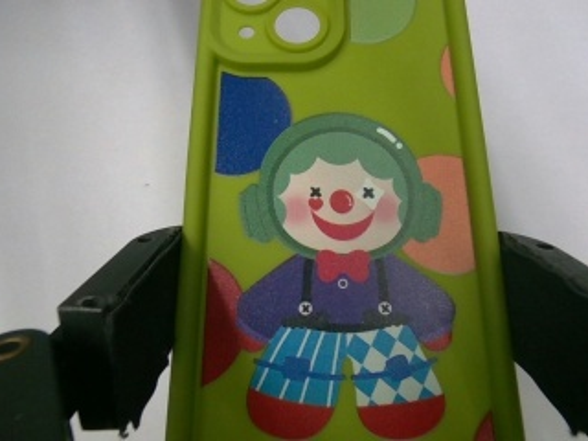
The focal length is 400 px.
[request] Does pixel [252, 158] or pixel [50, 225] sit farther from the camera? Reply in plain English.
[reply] Pixel [50, 225] lies farther out.
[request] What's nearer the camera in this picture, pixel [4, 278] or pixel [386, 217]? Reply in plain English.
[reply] Pixel [386, 217] is closer to the camera.
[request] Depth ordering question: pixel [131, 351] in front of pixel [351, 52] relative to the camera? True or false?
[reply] True
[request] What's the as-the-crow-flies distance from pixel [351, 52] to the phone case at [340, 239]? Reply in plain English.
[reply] The distance is about 4.5 cm.
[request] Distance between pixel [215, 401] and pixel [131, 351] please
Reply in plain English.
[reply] They're about 2.1 cm apart.
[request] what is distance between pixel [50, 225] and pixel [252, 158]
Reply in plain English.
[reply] That's roughly 13.2 cm.
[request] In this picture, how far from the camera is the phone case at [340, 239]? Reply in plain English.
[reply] Close to 8.2 cm.
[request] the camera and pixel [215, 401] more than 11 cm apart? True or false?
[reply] False
